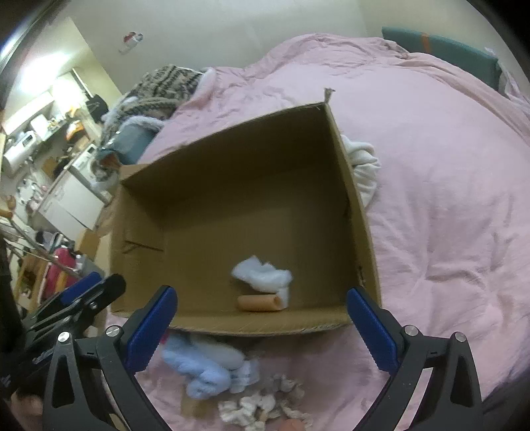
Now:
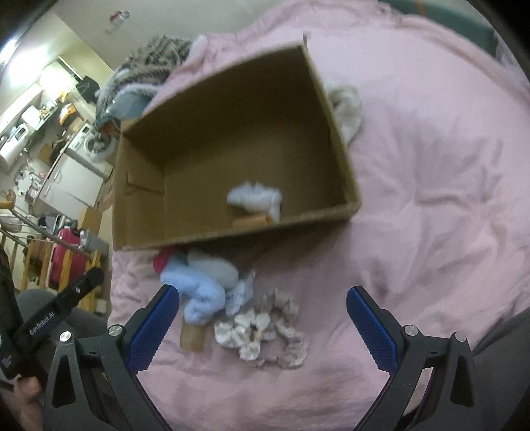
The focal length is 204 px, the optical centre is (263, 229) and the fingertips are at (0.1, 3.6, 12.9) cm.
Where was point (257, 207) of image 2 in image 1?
[265, 288]
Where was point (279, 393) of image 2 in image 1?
out of view
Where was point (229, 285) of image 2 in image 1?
[234, 367]
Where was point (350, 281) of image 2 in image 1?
[357, 370]
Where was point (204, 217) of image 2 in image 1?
[206, 286]
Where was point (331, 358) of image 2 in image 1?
out of view
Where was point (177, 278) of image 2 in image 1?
[180, 360]
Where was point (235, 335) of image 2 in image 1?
[240, 416]
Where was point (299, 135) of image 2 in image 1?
[313, 203]
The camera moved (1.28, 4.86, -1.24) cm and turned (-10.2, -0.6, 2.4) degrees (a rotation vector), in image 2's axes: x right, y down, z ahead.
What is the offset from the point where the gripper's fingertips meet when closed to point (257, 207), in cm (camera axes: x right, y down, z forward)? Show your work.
Match in image 1: (265, 288)
Lens distortion: small
With the camera's turn undone = (265, 288) rotated by (10.2, 0.6, -2.4) degrees = (269, 250)
Parallax in y = 250 − 207 = 43 px
Pixels from centre = 250 − 229 = 21 px
Depth = (focal length × move down − pixels from centre × move ahead) / parallax = (204 × 4.86 − 21 × (-1.24)) / 43 = (991.44 − (-26.04)) / 43 = 1017.48 / 43 = 23.7 cm
Right of the camera = (x − centre x) × depth / focal length = (257 − 263) × 23.7 / 204 = -0.7 cm
Down from the camera = (y − centre y) × depth / focal length = (207 − 229) × 23.7 / 204 = -2.6 cm
From the fingertips = (right, down, depth) − fingertips = (-0.7, -2.6, 23.7) − (0.1, 3.6, 12.9) = (-0.8, -6.2, 10.8) cm
If I closed now, would that point be between the fingertips? no
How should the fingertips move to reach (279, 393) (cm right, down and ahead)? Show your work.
Match in image 1: out of view, so can't triangulate
Depth by eye ≈ 13.9 cm
Right of the camera ≈ 1.4 cm
Down from the camera ≈ 14.6 cm
From the fingertips = (right, down, depth) − fingertips = (1.4, 14.6, 13.9) − (0.1, 3.6, 12.9) = (1.3, 11.0, 1.0) cm
If I closed now, would that point be between the fingertips? no
